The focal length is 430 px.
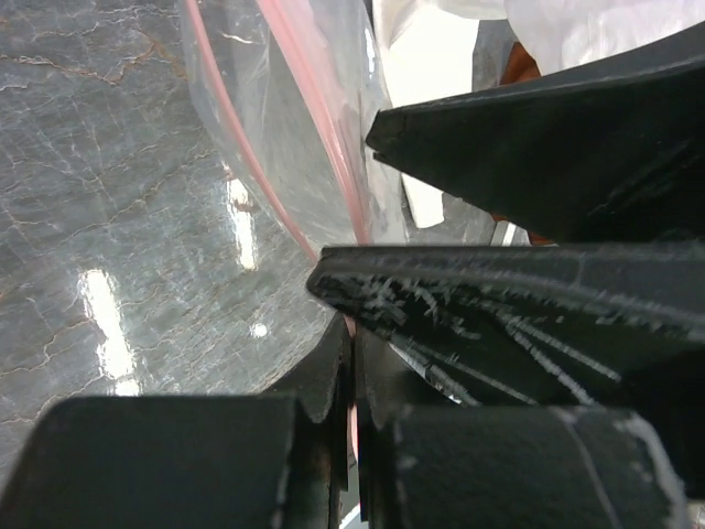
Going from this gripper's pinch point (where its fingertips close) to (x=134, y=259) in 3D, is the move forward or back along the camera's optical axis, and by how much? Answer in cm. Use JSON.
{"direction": "forward", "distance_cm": 11.3}

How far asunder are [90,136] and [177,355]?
0.146 metres

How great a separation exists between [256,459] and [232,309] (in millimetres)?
303

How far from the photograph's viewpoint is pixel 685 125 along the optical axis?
0.098 metres

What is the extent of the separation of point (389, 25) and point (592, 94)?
1.135 ft

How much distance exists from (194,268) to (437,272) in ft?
0.825

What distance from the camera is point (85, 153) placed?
0.235 metres

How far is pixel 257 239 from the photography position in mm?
330

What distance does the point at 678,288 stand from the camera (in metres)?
0.062

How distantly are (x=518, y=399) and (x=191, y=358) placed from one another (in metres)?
0.255

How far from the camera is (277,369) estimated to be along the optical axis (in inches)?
14.23

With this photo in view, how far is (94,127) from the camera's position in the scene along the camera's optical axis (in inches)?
9.33

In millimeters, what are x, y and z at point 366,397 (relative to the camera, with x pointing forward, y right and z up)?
(77, 1, -23)

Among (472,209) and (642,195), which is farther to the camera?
(472,209)

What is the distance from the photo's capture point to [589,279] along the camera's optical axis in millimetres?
66

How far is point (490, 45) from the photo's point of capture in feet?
1.931

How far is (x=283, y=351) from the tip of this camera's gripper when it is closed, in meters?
0.231

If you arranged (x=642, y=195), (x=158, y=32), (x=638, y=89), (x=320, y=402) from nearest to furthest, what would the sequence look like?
1. (x=320, y=402)
2. (x=638, y=89)
3. (x=642, y=195)
4. (x=158, y=32)

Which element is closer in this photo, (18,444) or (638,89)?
(638,89)

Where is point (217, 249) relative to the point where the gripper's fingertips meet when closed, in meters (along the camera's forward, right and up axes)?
(0.156, -0.098, 0.030)

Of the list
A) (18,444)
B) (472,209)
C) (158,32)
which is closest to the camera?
(18,444)

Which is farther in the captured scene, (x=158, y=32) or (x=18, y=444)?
(x=158, y=32)

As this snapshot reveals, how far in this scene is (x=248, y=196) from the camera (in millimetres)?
320

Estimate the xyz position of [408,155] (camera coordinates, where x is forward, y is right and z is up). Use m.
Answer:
(0.124, 0.014, 0.032)

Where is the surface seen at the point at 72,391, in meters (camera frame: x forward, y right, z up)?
(0.244, -0.164, -0.072)

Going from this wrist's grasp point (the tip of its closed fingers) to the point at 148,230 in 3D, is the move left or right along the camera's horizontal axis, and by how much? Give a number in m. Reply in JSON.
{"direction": "left", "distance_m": 0.129}

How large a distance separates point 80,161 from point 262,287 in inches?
5.90
